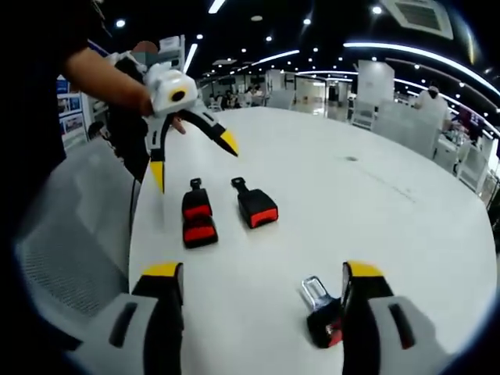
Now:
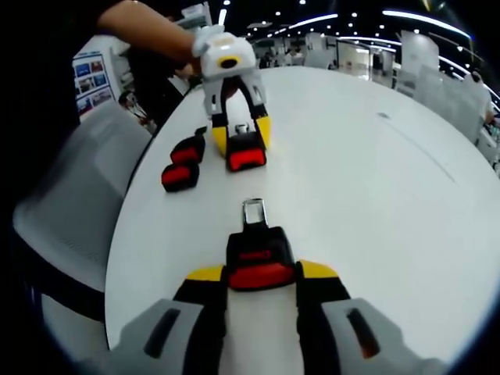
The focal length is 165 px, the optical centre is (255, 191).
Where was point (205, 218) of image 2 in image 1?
[241, 270]
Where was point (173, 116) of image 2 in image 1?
hidden
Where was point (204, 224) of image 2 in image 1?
[242, 276]
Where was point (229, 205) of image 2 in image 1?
[258, 256]
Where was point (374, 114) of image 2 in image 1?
[341, 158]
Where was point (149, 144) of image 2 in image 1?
[135, 188]
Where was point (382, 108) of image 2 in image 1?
[347, 150]
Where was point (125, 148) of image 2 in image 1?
[114, 195]
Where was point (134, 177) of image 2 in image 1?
[132, 229]
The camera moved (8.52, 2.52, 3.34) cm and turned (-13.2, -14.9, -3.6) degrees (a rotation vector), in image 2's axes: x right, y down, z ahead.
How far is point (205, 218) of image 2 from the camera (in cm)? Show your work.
Match in image 1: (241, 270)
Lens distortion: too large to triangulate
Depth by eye ≈ 17.5 cm
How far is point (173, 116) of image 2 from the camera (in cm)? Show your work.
Match in image 1: hidden, so can't triangulate
Depth by eye ≈ 55.1 cm
